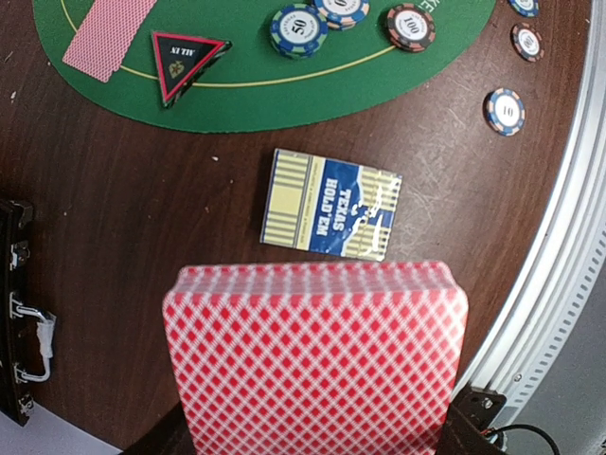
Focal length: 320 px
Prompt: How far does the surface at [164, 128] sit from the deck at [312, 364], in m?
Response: 0.223 metres

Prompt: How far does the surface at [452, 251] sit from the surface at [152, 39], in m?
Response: 0.296 metres

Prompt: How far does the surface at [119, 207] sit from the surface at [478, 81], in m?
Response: 0.316 metres

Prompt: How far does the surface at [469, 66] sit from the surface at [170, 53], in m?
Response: 0.237 metres

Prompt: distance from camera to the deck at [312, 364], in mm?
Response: 59 millimetres

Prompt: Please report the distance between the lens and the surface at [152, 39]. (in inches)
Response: 7.5 inches

